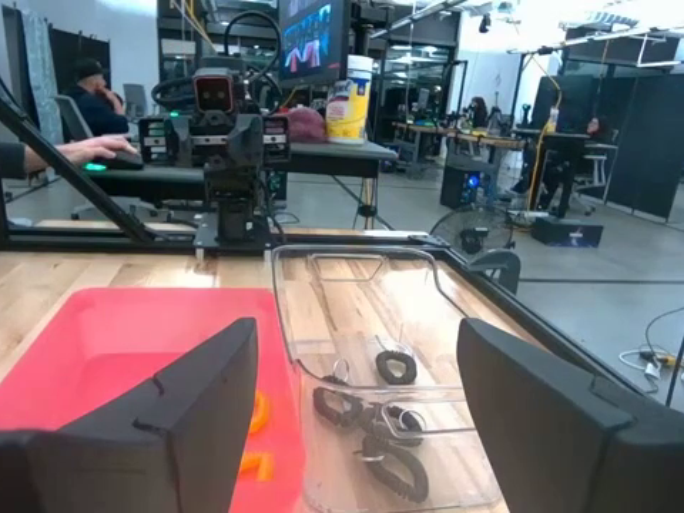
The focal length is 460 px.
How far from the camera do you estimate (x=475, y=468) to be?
35.4cm

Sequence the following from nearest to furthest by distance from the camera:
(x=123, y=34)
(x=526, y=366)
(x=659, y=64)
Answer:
(x=526, y=366) < (x=123, y=34) < (x=659, y=64)

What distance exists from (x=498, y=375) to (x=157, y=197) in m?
1.054

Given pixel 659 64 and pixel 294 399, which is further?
pixel 659 64

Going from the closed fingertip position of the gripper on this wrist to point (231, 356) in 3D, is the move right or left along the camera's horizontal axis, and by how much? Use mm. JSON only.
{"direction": "left", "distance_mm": 24}

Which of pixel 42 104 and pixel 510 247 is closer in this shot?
pixel 510 247

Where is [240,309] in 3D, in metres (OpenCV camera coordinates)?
(-0.102, 0.053, 0.452)

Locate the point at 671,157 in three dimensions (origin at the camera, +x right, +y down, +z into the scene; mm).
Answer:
(3202, -962, 4615)

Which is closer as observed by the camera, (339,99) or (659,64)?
(339,99)

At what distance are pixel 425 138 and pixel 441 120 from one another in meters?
0.264

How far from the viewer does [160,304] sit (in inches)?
17.08

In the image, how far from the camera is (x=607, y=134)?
16.634 ft

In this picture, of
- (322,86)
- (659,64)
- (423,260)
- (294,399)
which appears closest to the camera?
(294,399)

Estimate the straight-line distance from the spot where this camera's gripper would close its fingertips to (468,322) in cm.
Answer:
2.4

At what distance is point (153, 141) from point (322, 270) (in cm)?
30.5

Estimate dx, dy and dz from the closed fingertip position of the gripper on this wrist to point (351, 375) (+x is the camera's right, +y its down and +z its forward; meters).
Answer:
(0.004, 0.097, 0.342)

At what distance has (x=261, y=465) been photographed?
0.320m

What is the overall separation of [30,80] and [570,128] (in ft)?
15.288

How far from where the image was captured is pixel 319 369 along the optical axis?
45.6cm

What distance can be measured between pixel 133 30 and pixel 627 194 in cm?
525.9

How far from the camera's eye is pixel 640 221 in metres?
5.261

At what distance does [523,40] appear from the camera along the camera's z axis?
16.278 ft

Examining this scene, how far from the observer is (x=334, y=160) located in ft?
3.481

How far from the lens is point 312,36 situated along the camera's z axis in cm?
111.7

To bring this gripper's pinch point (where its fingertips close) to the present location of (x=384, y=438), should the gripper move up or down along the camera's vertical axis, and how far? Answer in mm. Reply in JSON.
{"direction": "down", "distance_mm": 128}

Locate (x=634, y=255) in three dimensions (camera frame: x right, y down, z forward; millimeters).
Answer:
(2459, -5, 3980)

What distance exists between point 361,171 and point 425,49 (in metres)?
4.634
